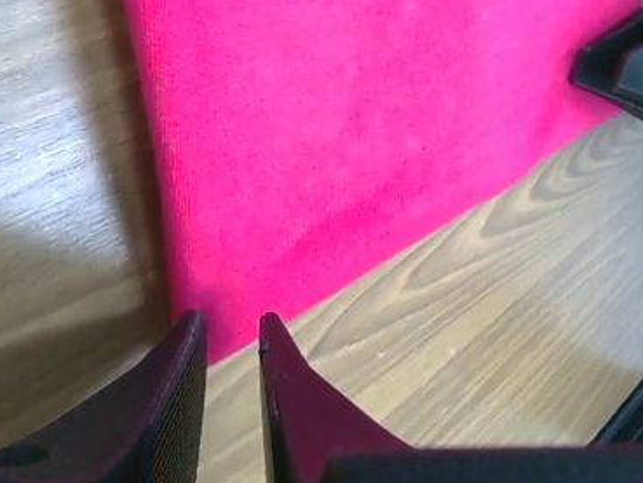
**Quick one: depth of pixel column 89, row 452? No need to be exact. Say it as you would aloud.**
Seventy-three millimetres

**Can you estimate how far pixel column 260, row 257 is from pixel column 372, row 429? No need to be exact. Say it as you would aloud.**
Eighty-two millimetres

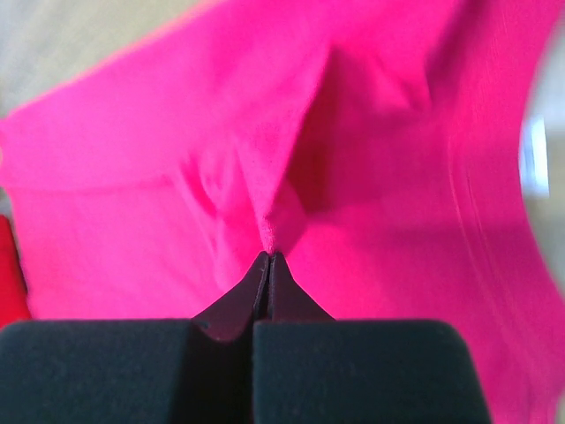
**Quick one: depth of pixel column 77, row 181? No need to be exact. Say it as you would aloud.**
Three hundred eighty-one millimetres

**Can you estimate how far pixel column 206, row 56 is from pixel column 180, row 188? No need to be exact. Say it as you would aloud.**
One hundred one millimetres

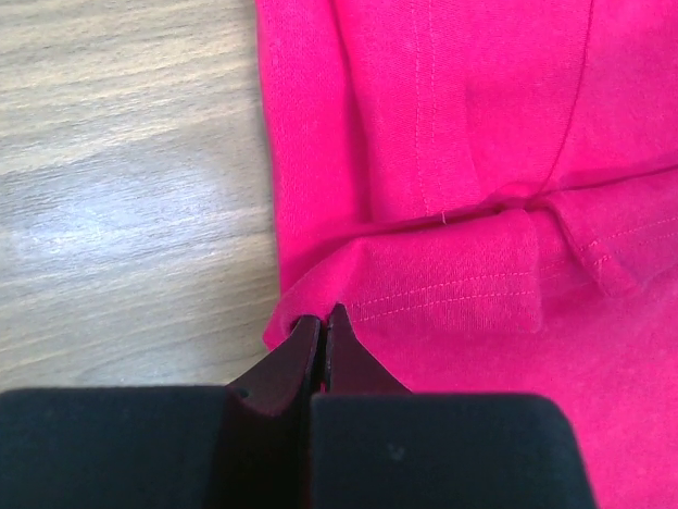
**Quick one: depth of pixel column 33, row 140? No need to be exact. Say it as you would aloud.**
One hundred forty-nine millimetres

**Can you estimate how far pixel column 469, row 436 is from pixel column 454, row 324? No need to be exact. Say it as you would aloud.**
One hundred thirty-four millimetres

